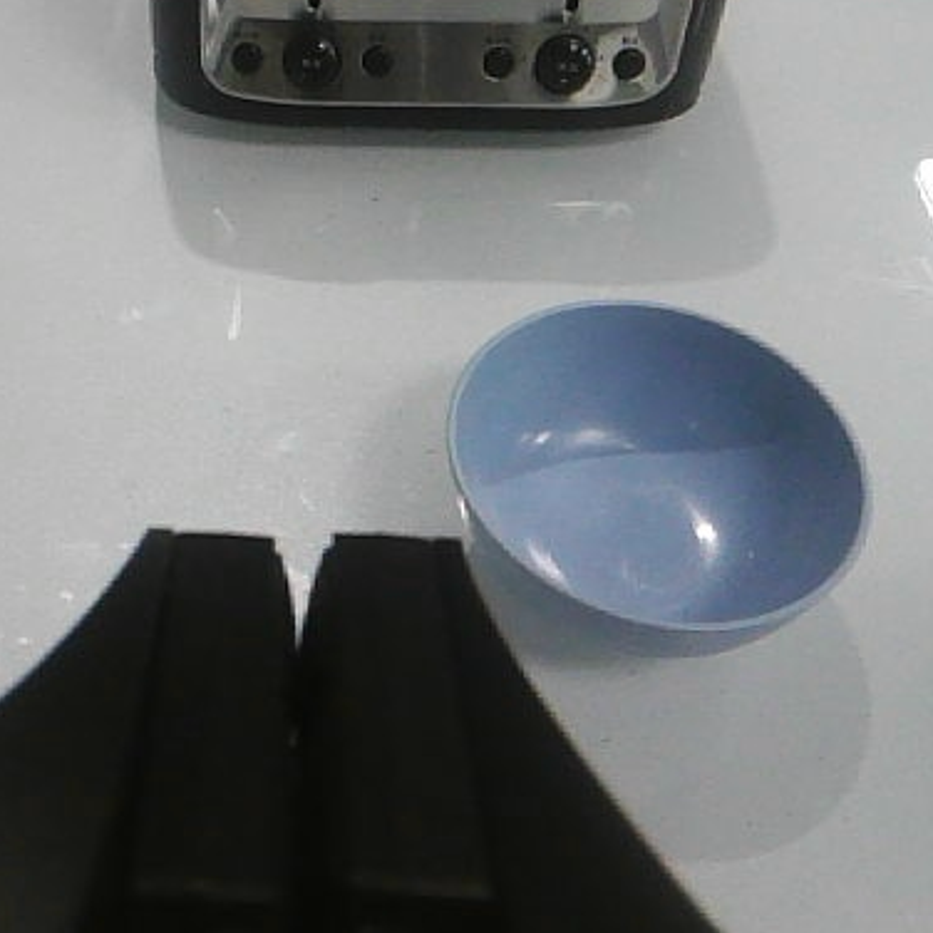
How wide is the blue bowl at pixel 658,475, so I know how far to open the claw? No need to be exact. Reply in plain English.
About 131 mm, judging by the image.
